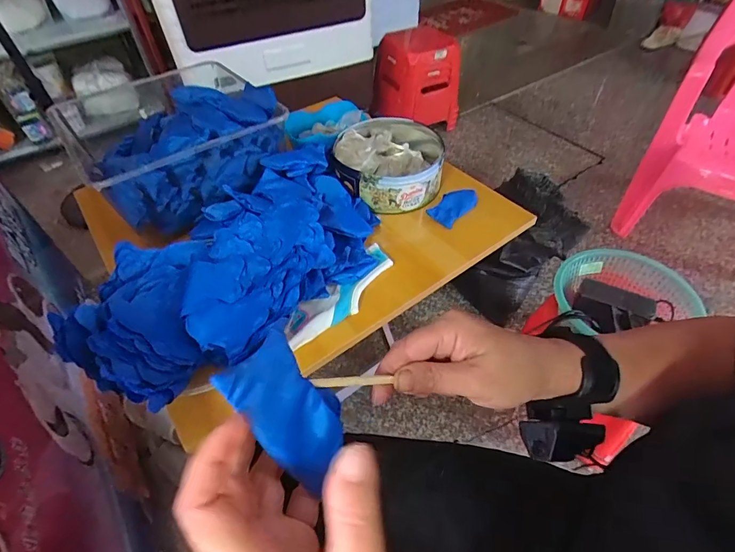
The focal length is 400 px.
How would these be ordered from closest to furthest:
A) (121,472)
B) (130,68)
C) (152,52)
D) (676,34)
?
(121,472)
(152,52)
(130,68)
(676,34)

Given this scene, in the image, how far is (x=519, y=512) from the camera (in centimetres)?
35.4

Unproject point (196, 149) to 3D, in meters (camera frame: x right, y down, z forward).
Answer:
(-0.240, -0.178, 0.558)

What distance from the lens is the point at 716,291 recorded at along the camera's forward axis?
109.0cm

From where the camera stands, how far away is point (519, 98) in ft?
5.882

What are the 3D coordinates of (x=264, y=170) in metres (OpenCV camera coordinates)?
(-0.162, -0.167, 0.627)

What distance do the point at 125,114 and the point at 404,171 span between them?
144.6cm

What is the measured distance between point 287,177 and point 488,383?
1.563 feet

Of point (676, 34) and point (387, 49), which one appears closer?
point (387, 49)

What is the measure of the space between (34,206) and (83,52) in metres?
0.654

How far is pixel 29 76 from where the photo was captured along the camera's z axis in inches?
41.50

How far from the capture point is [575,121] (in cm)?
175.2

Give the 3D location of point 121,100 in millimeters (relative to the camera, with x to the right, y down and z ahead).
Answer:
(-979, -700, 1585)

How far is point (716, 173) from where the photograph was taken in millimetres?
1038

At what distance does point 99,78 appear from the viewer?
1.532 metres

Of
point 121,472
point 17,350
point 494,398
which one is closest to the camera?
point 494,398

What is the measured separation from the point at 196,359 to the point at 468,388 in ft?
1.093

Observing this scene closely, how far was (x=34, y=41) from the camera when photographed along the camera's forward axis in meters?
1.378

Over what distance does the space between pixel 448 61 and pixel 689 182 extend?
0.887m

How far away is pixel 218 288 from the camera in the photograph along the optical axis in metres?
0.500

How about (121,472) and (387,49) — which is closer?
(121,472)

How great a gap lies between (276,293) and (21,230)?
751 millimetres
